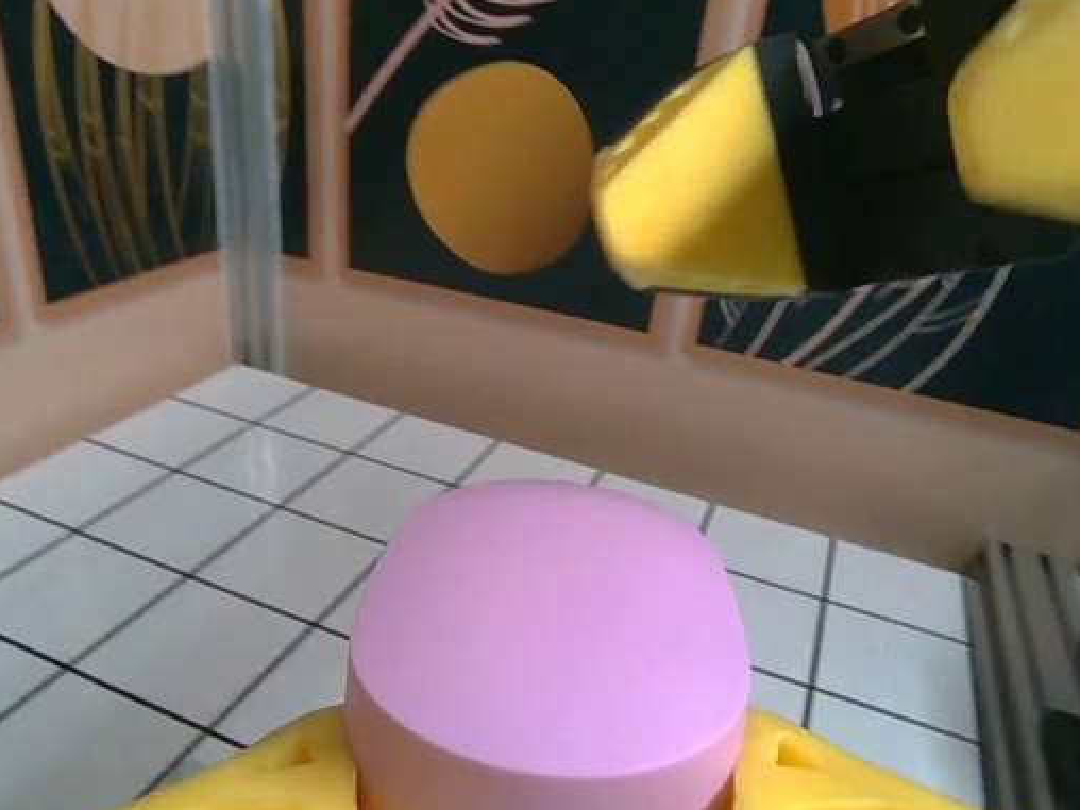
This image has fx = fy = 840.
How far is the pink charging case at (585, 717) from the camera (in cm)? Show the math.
Real size: about 3.5 cm
Edge pixels: (348, 696), (741, 732)
Apparent size = sqrt((741 - 348)^2 + (732 - 696)^2) = 395 px
Depth = focal length * real size / apparent size = 840 * 3.5 / 395 = 7.4 cm
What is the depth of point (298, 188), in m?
0.817
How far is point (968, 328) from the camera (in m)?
0.649
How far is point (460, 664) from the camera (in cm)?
7.3
